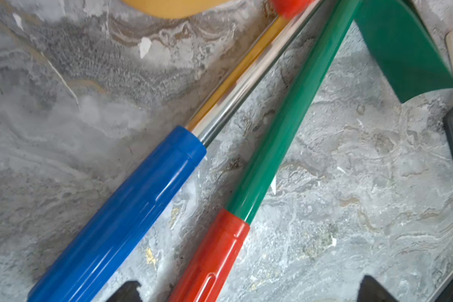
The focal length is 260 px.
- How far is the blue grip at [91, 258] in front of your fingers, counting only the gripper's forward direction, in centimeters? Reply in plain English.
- 2.7 cm or so.
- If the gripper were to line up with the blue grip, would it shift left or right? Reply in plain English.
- My answer: left.
